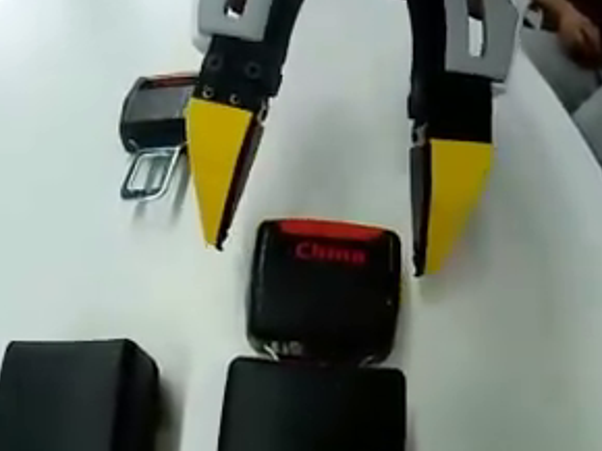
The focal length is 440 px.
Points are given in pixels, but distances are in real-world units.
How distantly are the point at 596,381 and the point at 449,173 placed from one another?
0.346ft

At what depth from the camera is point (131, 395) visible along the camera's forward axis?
11.4 centimetres

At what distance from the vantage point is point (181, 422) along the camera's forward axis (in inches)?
5.27

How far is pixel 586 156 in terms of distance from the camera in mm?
232

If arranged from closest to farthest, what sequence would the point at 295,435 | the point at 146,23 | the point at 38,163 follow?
the point at 295,435, the point at 38,163, the point at 146,23

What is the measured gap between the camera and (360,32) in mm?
310

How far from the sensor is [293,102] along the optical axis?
0.245m

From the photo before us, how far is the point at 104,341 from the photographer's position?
12.0cm

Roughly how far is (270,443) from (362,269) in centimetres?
6.4

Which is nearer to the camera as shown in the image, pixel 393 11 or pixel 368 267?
pixel 368 267

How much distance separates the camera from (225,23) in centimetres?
13.0

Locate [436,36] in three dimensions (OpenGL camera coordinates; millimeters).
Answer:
(44, 65, -132)

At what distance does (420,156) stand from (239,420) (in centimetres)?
10.0

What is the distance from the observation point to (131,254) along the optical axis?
17.9 cm

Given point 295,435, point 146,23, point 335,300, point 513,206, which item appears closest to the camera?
point 295,435

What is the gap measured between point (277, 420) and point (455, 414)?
0.072 m

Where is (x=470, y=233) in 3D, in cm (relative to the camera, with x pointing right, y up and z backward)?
(7.5, -0.1, -18.7)

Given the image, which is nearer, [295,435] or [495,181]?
[295,435]

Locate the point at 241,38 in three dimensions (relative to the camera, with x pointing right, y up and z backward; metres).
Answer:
(-0.018, 0.061, -0.132)

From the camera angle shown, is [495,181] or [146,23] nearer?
[495,181]

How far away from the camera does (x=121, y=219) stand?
0.630 feet

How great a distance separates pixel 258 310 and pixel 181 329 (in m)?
0.040

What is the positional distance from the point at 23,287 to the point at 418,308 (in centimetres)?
17.1
